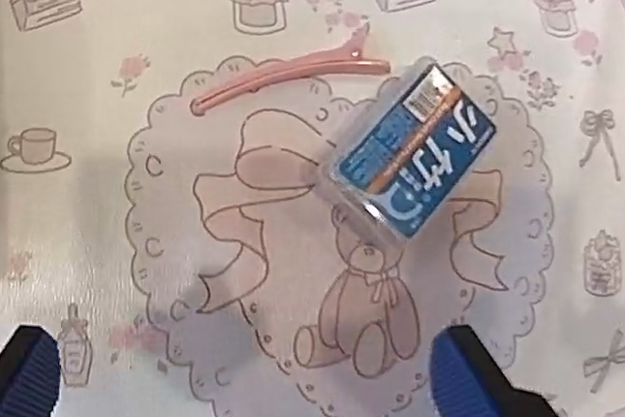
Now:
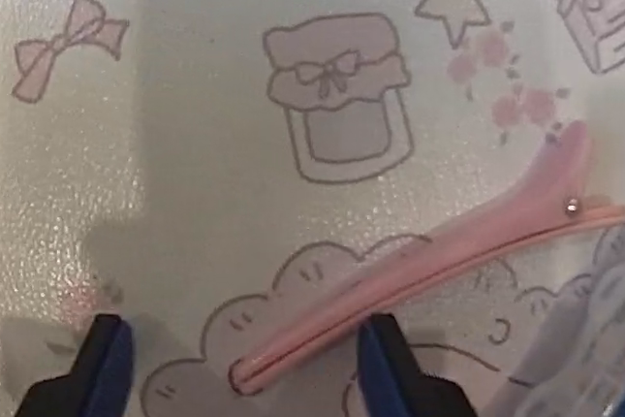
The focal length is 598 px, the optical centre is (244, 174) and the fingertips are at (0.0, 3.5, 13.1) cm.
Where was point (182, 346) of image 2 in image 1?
[172, 88]
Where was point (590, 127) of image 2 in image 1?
[378, 33]
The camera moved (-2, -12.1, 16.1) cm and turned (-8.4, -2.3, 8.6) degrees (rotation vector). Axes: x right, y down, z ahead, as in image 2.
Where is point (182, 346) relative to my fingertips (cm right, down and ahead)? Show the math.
In image 1: (172, 88)
Lens distortion: small
Without the rotation = (172, 88) rotated by (8.4, 2.3, -8.6) degrees = (175, 7)
Disparity in y = 7 − 346 = -339 px
Pixels from centre = 7 − 174 = -167 px
Depth = (focal length × move down − pixels from centre × move ahead) ÷ disparity = (598 × (-12.1) − (-167) × 16.1) ÷ (-339) = (-7235.8 − (-2688.7)) ÷ (-339) = -4547.1 ÷ (-339) = 13.4 cm
Right of the camera = (x − centre x) × depth ÷ focal length = (182 − 244) × 13.4 ÷ 598 = -1.4 cm
Down from the camera = (y − centre y) × depth ÷ focal length = (346 − 174) × 13.4 ÷ 598 = 3.9 cm
From the fingertips = (right, down, depth) − fingertips = (-1.4, 3.9, 13.4) − (0.0, 3.5, 13.1) = (-1.4, 0.4, 0.3) cm
Between the fingers? yes
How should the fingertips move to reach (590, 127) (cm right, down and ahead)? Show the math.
In image 1: (378, 33)
Lens distortion: significant, but it mostly cancels in the depth
Without the rotation = (378, 33) rotated by (8.4, 2.3, -8.6) degrees = (380, -87)
Disparity in y = -87 − 127 = -214 px
Pixels from centre = -87 − 174 = -261 px
Depth = (focal length × move down − pixels from centre × move ahead) ÷ disparity = (598 × (-12.1) − (-261) × 16.1) ÷ (-214) = (-7235.8 − (-4202.1)) ÷ (-214) = -3033.7 ÷ (-214) = 14.2 cm
Right of the camera ≈ 9.4 cm
Down from the camera ≈ -1.3 cm
From the fingertips = (right, down, depth) − fingertips = (9.4, -1.3, 14.2) − (0.0, 3.5, 13.1) = (9.4, -4.8, 1.1) cm
Between the fingers? no
